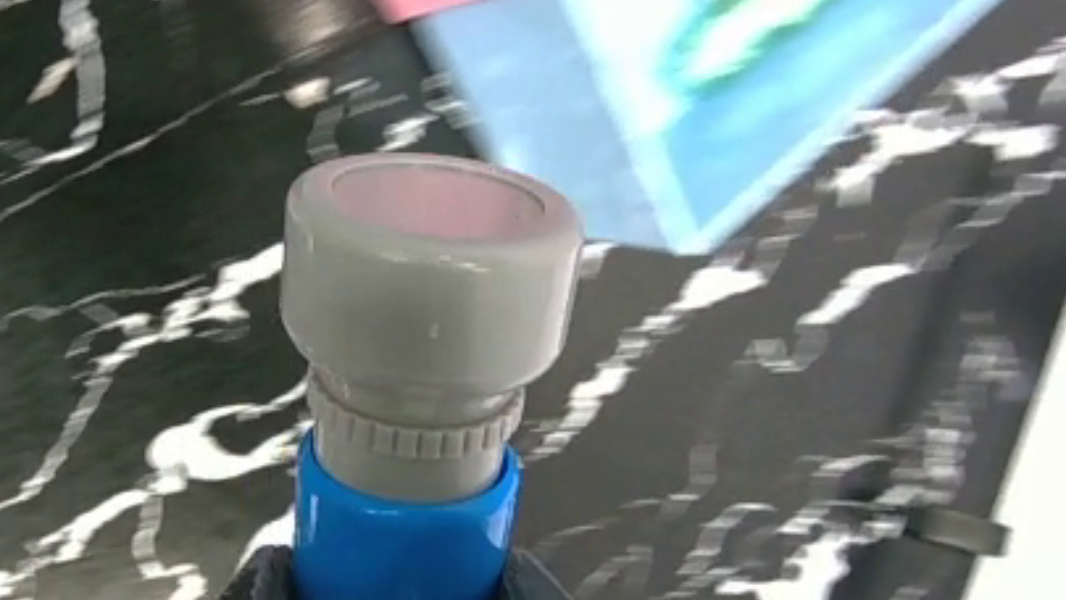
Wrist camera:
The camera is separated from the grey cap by 10 cm.
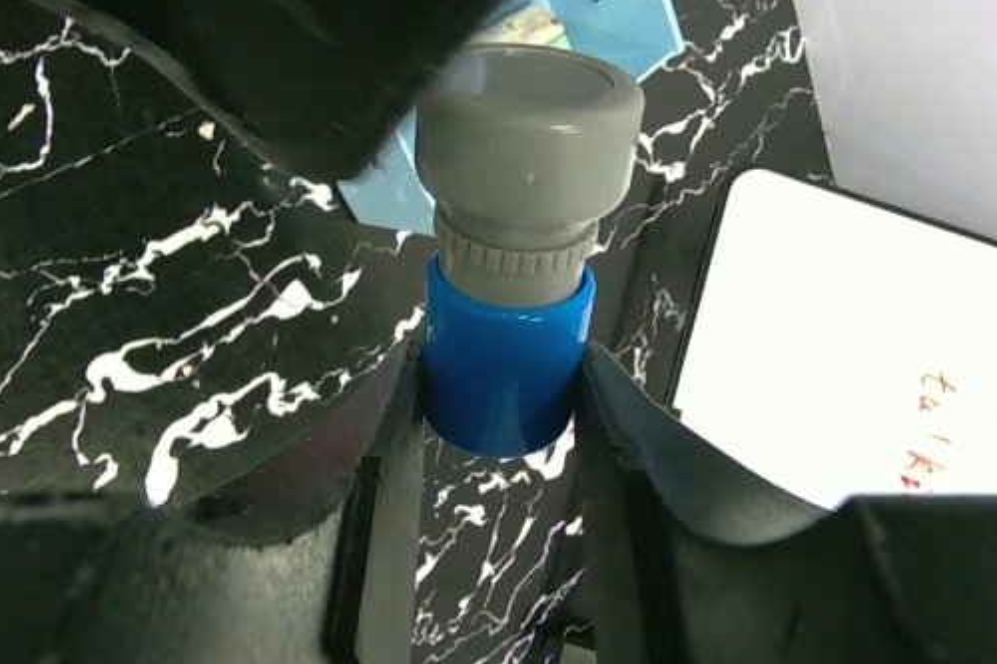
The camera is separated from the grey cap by 10 cm.
